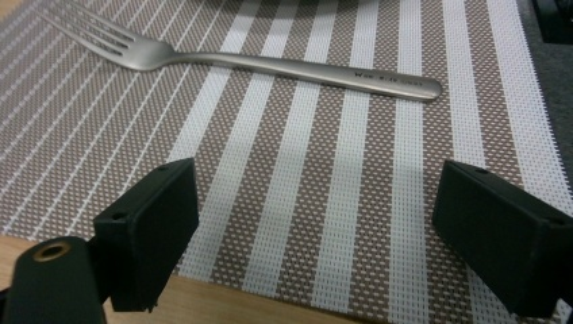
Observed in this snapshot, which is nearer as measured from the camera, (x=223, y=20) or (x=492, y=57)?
(x=492, y=57)

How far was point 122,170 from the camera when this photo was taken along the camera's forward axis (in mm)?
122

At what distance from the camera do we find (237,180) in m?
0.115

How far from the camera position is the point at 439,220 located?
3.66 inches

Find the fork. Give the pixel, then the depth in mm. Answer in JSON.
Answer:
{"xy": [269, 62], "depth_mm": 141}

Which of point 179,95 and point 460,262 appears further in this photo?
point 179,95

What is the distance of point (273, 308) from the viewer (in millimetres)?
91

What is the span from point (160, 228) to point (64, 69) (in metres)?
0.139

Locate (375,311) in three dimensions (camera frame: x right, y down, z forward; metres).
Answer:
(0.027, 0.046, 0.089)

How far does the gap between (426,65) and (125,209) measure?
5.42 inches

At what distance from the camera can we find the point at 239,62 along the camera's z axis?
0.143 meters

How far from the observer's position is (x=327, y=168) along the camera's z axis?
115 millimetres

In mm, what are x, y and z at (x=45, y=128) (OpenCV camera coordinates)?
(-113, -15, 137)

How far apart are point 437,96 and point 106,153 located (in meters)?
0.145

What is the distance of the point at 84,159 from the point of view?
0.126 meters

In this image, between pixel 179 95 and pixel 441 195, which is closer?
pixel 441 195

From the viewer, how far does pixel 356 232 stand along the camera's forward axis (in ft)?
0.332

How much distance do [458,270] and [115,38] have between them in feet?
0.637
